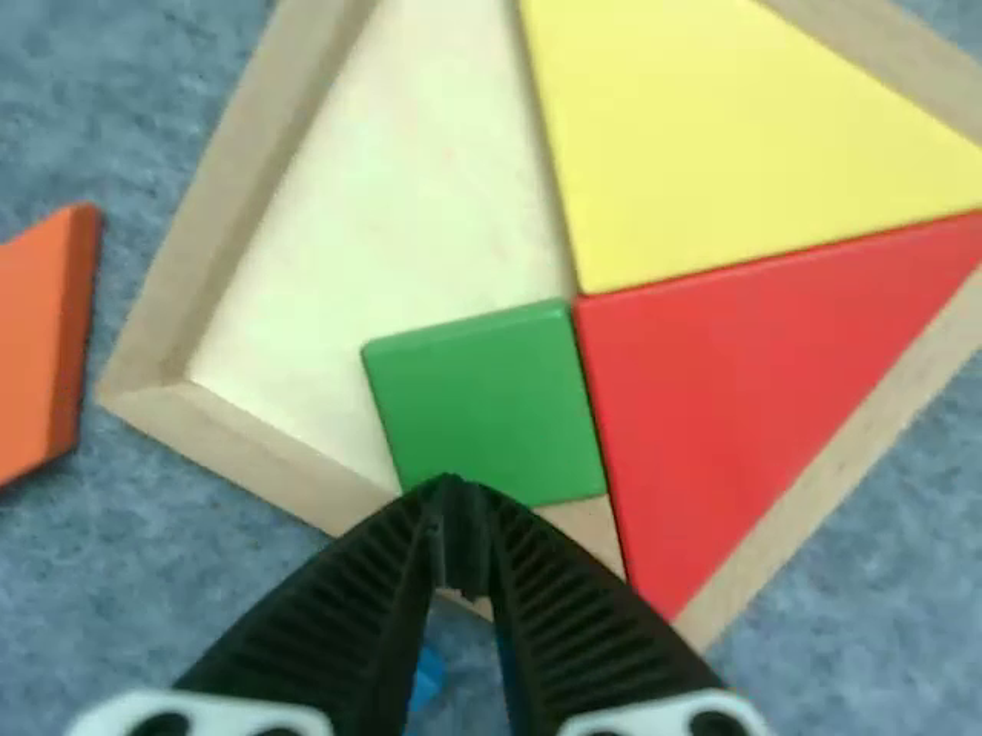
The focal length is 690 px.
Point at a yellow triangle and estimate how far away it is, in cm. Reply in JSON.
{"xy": [720, 132], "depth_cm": 10.3}
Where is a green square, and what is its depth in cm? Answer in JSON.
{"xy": [487, 402], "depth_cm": 11.6}
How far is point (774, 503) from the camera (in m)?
0.118
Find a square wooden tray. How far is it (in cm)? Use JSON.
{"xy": [207, 253], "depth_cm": 11.5}
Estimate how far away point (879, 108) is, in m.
0.101
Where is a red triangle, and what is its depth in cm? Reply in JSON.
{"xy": [752, 384], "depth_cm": 11.2}
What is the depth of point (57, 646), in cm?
14.8
